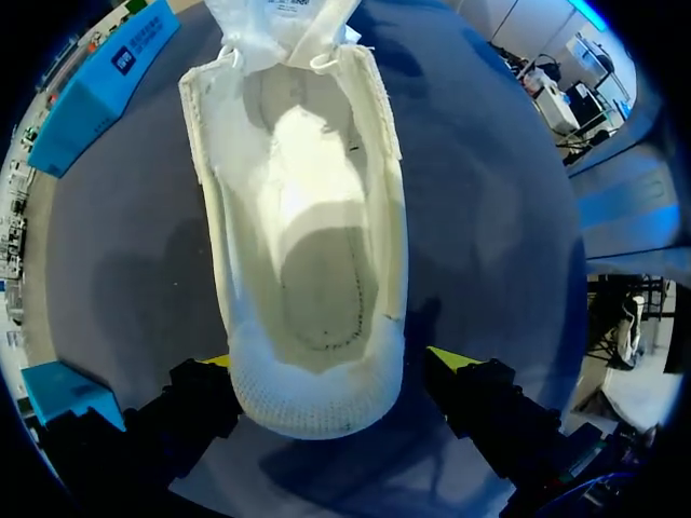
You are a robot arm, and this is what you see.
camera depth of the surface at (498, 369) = 6.6 cm
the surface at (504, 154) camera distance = 17.5 cm
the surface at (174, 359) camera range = 15.1 cm
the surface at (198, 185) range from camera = 16.3 cm
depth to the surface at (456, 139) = 17.3 cm
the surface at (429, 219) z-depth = 16.6 cm
